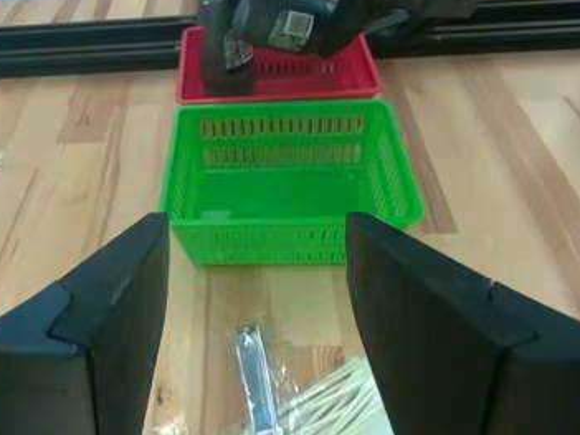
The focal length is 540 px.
How far does the arm still need to advance before the fingertips are even with the red tray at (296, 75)? Give it in centimetres. 35.5 cm
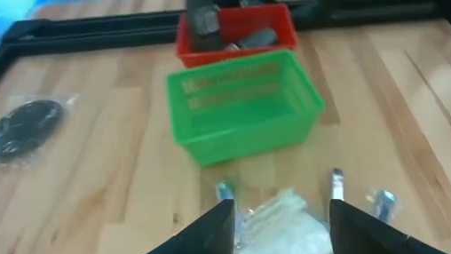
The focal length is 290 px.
How far does the arm still need to advance before the fingertips are even with the red tray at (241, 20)? Give it in centimetres. 36.4 cm
